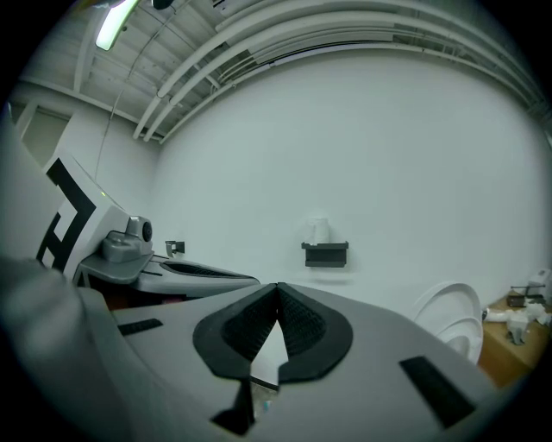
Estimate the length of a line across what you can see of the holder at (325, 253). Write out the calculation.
Real size ≈ 17.1 cm
Opposite edges: (305, 255), (346, 254)
Size in the image = sqrt((346 - 305)^2 + (255 - 254)^2) = 41 px
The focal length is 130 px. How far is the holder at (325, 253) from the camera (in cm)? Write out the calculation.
Distance = focal length * real size / size in the image = 130 * 17.1 / 41 = 54.2 cm
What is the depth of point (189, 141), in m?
1.164
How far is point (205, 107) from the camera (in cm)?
112.1
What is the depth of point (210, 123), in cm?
103.9
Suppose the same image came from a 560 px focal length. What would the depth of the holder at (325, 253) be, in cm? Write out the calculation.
Distance = focal length * real size / size in the image = 560 * 17.1 / 41 = 233.6 cm
